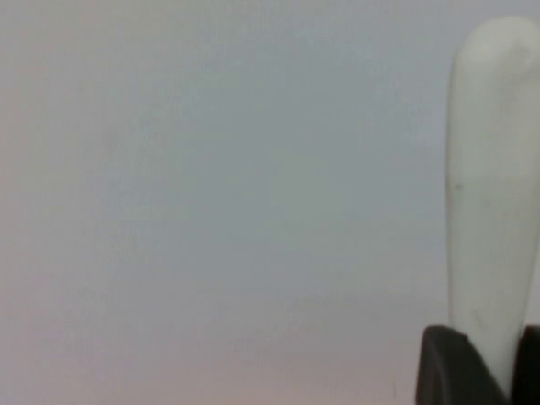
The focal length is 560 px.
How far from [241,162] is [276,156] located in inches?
0.74

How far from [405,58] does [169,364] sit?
0.672 feet

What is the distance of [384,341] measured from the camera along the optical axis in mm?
281

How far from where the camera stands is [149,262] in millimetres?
303

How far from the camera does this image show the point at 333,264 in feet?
0.916

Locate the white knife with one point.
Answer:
(500, 188)

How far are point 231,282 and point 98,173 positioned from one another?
9.2 centimetres

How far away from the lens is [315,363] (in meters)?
0.293

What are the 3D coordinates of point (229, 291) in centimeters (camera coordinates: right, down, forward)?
(-2.2, 4.8, 29.6)

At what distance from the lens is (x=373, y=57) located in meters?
0.257

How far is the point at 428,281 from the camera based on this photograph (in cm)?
26.9

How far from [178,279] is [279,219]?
2.63 inches

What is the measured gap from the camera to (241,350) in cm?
30.2

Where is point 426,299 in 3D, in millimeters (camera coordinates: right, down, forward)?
(76, 47, 271)

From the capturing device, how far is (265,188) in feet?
0.918
